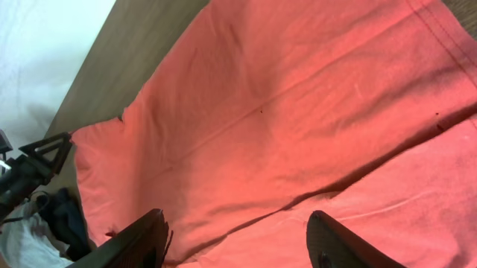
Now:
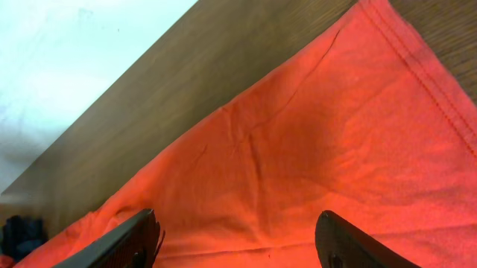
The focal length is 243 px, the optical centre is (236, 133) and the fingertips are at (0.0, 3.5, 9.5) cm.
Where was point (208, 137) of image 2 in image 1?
[196, 39]
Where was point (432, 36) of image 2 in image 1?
out of view
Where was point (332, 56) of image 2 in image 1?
out of view
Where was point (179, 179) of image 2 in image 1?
[179, 82]
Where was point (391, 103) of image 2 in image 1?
out of view
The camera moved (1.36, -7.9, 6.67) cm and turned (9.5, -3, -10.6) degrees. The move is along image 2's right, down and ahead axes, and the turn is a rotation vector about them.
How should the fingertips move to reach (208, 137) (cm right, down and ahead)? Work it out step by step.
Match in image 1: (196, 39)
Lens distortion: small
With the camera's turn undone = (196, 39) rotated by (-9.5, 3, 10.6) degrees = (224, 79)
Shift in y = 79 - 137 = -58 px
Pixels from centre = 79 - 133 = -54 px
Depth = (focal length * move down - pixels from centre * move ahead) / shift = (243 * (-7.9) - (-54) * 6.67) / (-58) = (-1919.7 - (-360.18)) / (-58) = -1559.52 / (-58) = 26.9 cm
Right of the camera = (x - centre x) * depth / focal length = (208 - 236) * 26.9 / 243 = -3.1 cm
Down from the camera = (y - centre y) * depth / focal length = (137 - 133) * 26.9 / 243 = 0.4 cm
From the fingertips = (right, down, depth) - fingertips = (-3.1, 0.4, 26.9) - (0.0, 3.5, 9.5) = (-3.1, -3.1, 17.4) cm
Would the fingertips close on that exact spot? no
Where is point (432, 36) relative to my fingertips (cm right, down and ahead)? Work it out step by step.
Match in image 1: out of view, so can't triangulate
Depth by eye: about 16.0 cm
Right of the camera: about 13.1 cm
Down from the camera: about -6.5 cm
From the fingertips = (right, down, depth) - fingertips = (13.1, -6.5, 16.0) - (0.0, 3.5, 9.5) = (13.1, -10.0, 6.5) cm
Would the fingertips close on that exact spot? no
